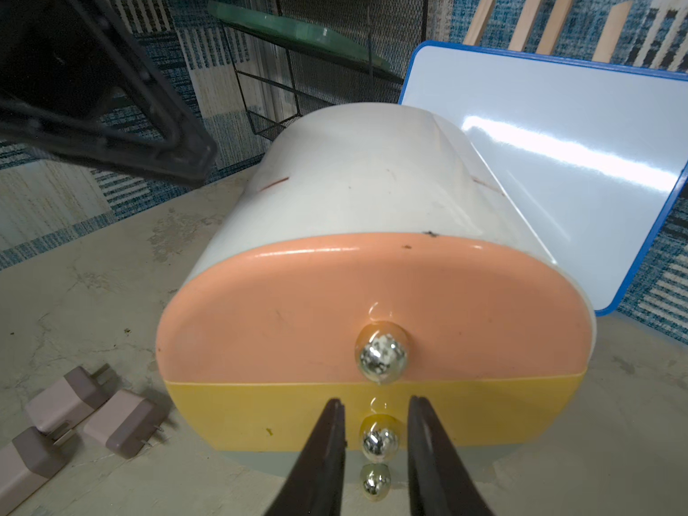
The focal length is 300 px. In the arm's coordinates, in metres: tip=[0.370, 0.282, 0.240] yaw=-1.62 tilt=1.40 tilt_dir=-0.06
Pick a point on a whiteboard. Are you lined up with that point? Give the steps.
Whiteboard: at (589, 137)
Spot straight below the gripper: below the image
Offset right in the image: about 0.205 m
Offset up in the image: about 0.249 m
Image right, in the arm's axes = (cos(yaw), sin(yaw)) = (cos(-1.62), sin(-1.62)) = (-0.049, -0.999)
Image up, in the arm's axes = (-sin(yaw), cos(yaw)) = (0.999, -0.049)
Move = offset right * image right + offset up * image up = 0.205 * (-0.049, -0.999) + 0.249 * (0.999, -0.049) = (0.239, -0.217) m
Goal = tip + move = (0.370, 0.282) + (0.239, -0.217) = (0.609, 0.065) m
Length of the move = sqrt(0.239^2 + (-0.217)^2) = 0.323 m
Lined up (within 0.02 m)? 0.323 >= 0.02, so no
